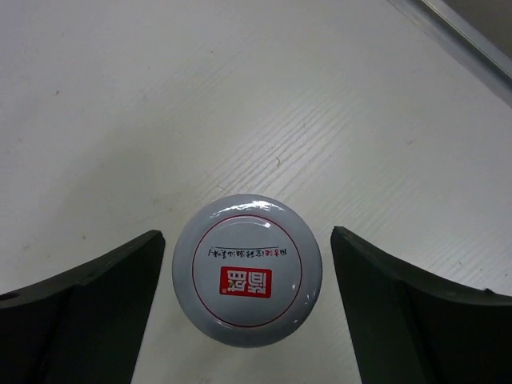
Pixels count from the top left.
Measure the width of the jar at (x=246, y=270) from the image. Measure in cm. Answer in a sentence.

I'd say 6.0 cm.

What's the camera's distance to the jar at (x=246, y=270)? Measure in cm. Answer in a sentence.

I'd say 12.4 cm.

